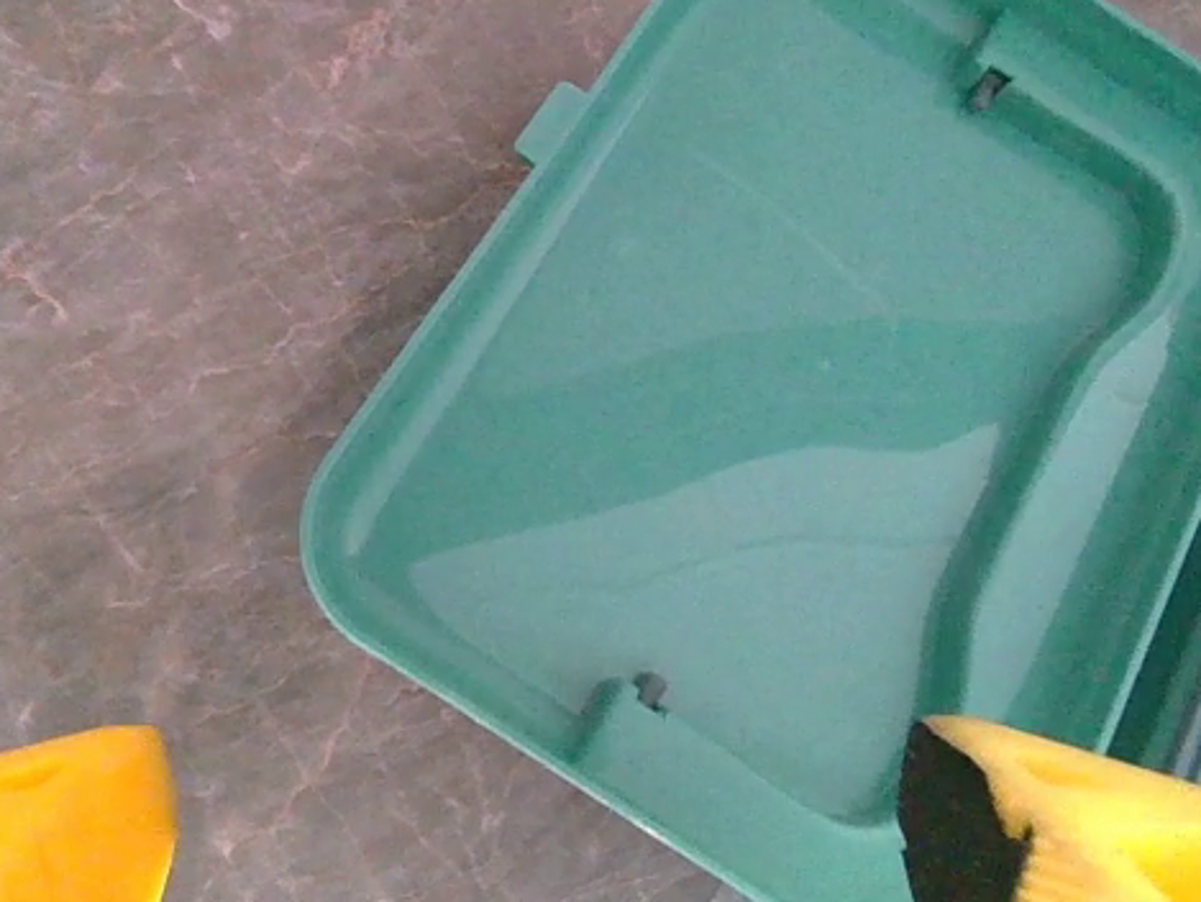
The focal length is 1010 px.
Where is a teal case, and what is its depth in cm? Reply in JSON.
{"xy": [813, 421], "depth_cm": 23.3}
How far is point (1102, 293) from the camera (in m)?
0.25
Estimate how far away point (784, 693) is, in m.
0.22
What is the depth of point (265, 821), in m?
0.26
